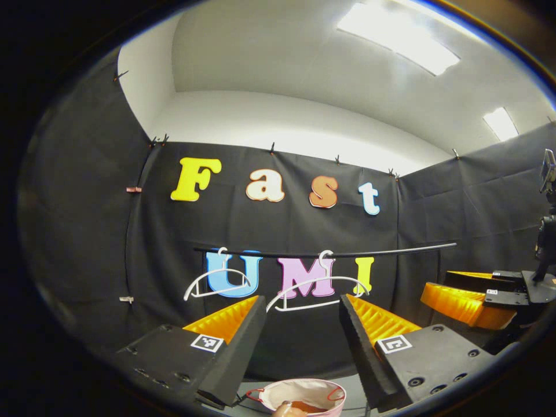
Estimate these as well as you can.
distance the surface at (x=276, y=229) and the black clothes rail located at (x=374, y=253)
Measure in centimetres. 66.8 cm
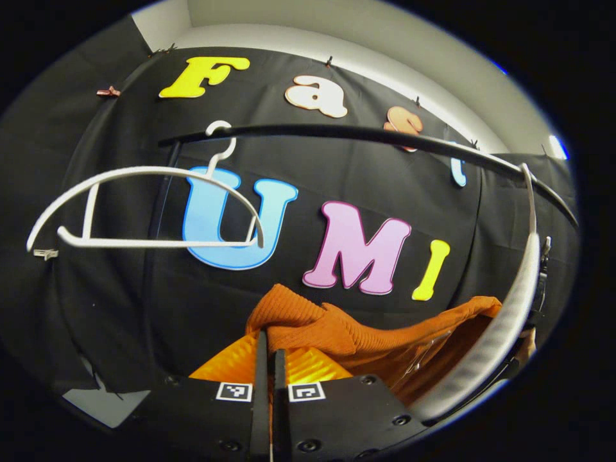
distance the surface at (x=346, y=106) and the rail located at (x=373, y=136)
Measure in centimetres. 65.1 cm
